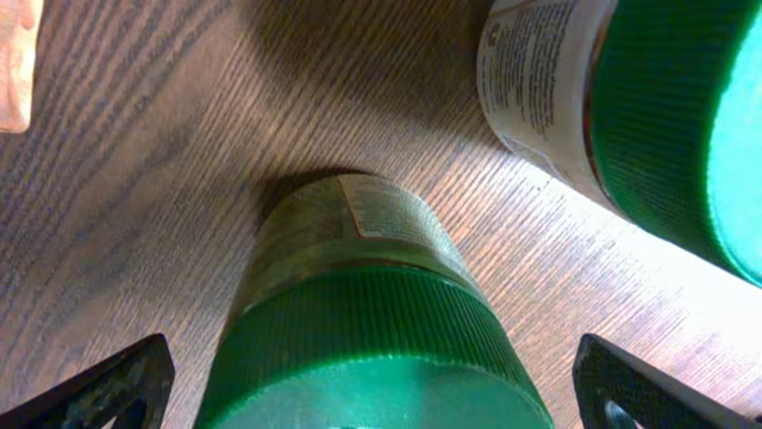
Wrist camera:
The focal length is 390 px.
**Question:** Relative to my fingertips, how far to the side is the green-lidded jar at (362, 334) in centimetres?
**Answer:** left: 0.2 cm

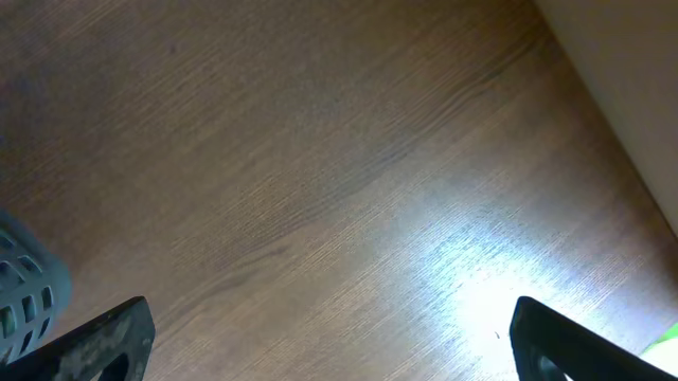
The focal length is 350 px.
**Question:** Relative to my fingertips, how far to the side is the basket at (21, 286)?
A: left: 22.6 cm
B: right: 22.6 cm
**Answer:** A

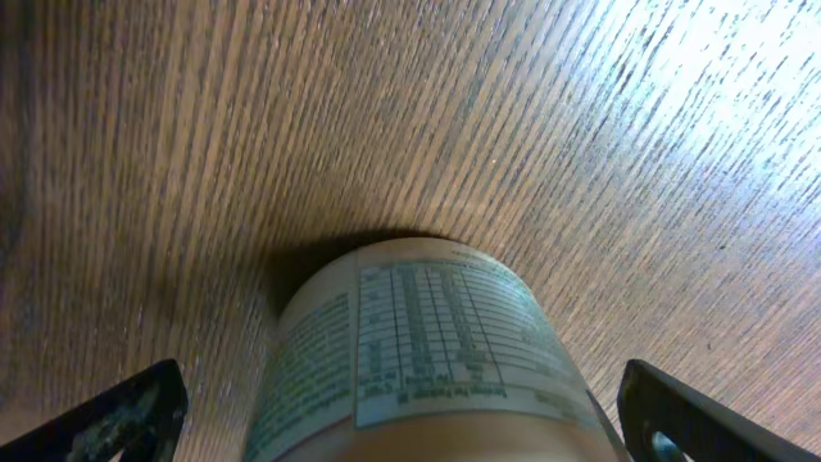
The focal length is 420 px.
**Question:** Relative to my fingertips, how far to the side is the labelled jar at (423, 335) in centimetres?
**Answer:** right: 0.3 cm

